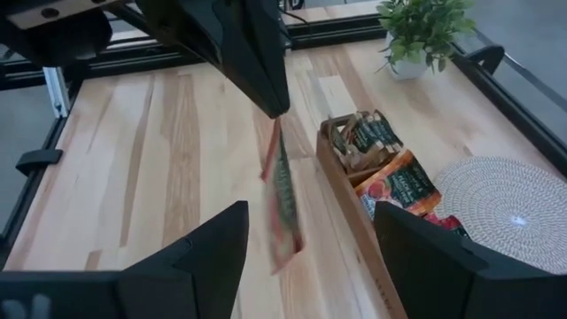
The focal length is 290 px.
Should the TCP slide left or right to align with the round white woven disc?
right

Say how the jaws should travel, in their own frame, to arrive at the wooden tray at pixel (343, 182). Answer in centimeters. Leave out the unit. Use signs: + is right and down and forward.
[5.9, 8.5, 21.3]

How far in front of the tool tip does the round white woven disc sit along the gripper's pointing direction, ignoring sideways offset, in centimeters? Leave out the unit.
22.5

